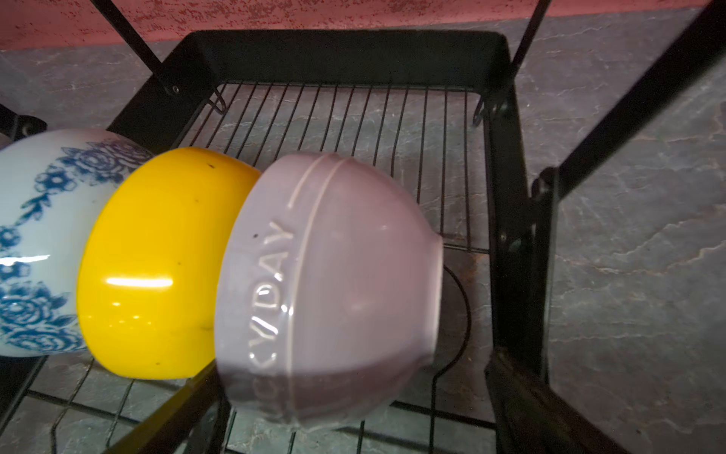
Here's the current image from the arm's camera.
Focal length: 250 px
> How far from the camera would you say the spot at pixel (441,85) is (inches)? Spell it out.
nine inches
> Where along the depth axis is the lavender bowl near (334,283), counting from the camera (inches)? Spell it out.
three inches
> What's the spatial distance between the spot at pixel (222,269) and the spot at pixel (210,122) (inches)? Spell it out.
eleven inches
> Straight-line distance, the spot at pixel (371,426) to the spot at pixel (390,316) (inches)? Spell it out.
five inches
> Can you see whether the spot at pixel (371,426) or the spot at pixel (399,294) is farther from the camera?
the spot at pixel (371,426)
